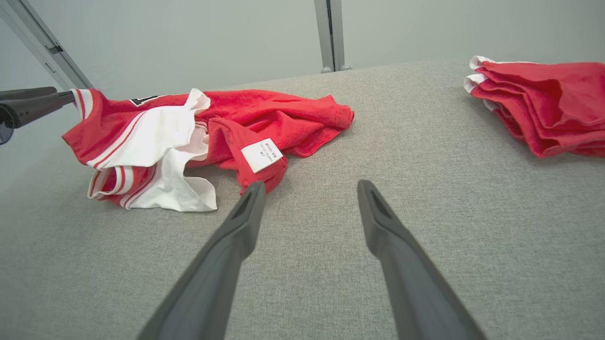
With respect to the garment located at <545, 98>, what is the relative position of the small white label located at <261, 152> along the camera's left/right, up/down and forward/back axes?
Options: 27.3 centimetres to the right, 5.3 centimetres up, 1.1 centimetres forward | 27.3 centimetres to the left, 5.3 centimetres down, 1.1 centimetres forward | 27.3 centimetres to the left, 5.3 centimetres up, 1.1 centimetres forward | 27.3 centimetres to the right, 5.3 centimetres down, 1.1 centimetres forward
27.3 centimetres to the left, 5.3 centimetres down, 1.1 centimetres forward
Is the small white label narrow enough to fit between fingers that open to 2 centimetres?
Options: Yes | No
No
